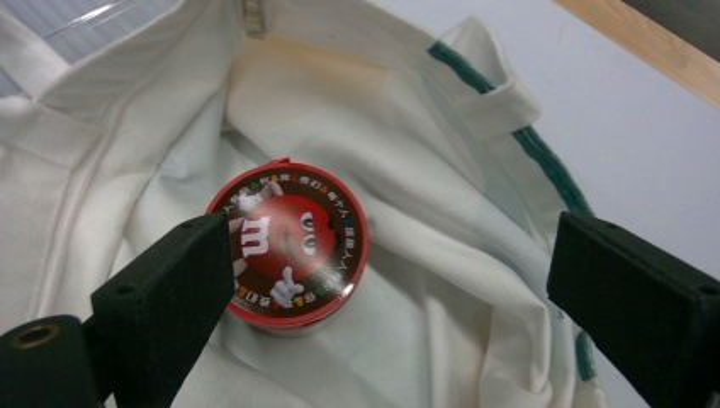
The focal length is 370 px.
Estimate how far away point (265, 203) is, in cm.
14.2
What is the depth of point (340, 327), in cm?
19.9
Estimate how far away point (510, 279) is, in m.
0.17
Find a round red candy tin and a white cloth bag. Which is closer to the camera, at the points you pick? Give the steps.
Round red candy tin: at (298, 225), depth ≈ 14.0 cm
White cloth bag: at (398, 107), depth ≈ 19.7 cm
Comparison: 14.0 < 19.7
Answer: round red candy tin
